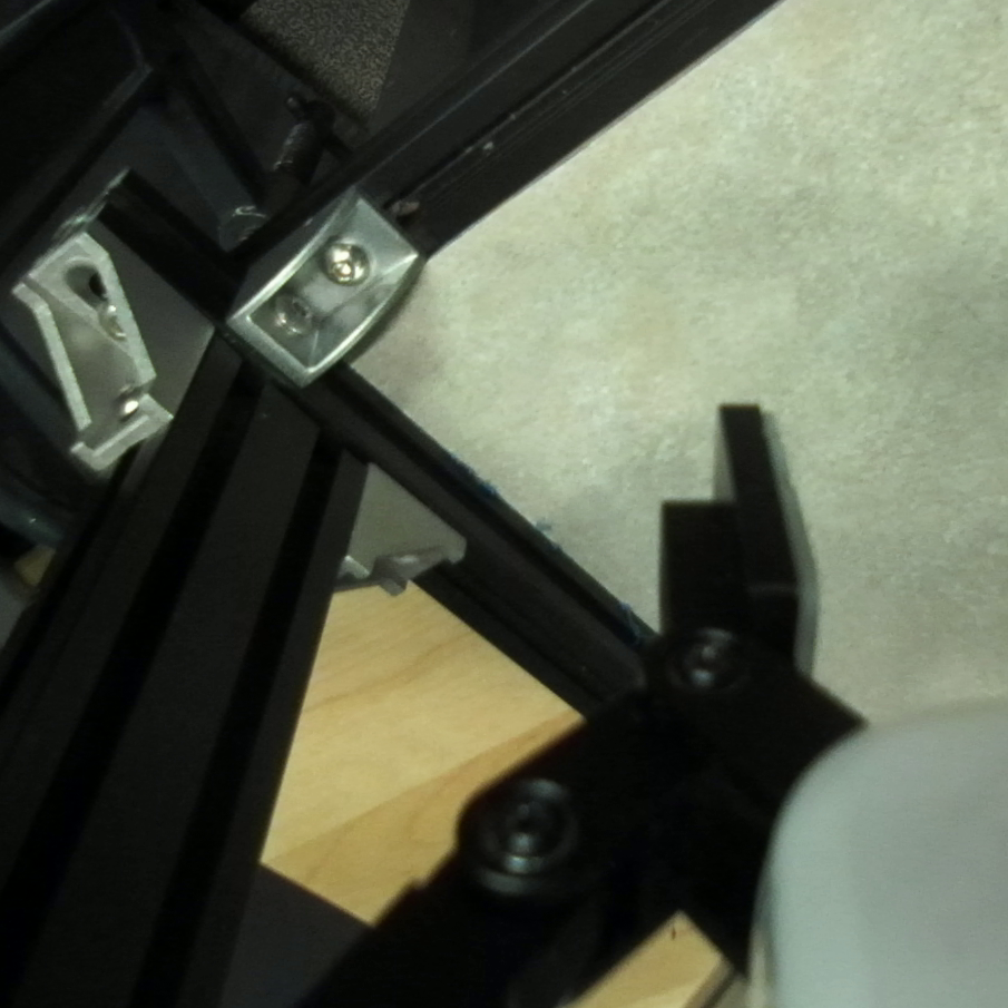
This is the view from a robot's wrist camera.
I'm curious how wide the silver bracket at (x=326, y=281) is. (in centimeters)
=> Best guess: 2.3 cm.
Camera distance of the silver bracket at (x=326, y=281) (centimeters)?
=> Roughly 22.6 cm.
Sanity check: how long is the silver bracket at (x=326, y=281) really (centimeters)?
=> About 3.5 cm, I think.
